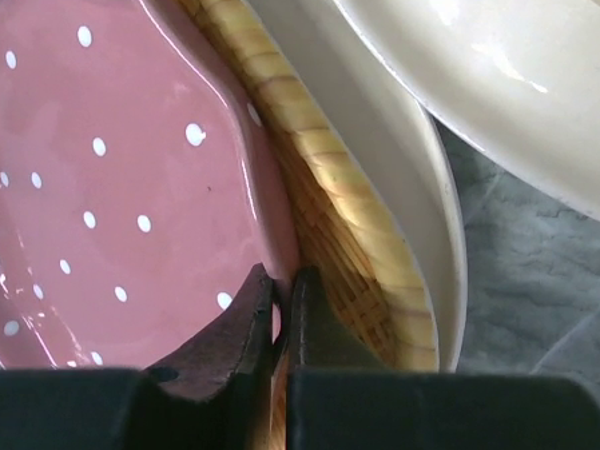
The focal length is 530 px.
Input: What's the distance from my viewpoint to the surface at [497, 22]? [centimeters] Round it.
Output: 9 centimeters
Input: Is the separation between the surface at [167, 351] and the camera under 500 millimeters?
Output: Yes
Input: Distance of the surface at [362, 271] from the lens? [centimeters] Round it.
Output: 13 centimeters
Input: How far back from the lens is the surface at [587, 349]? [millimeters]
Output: 136 millimeters
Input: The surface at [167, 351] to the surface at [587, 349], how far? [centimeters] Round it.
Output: 14 centimeters
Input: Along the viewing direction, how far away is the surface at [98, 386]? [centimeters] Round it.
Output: 3 centimeters
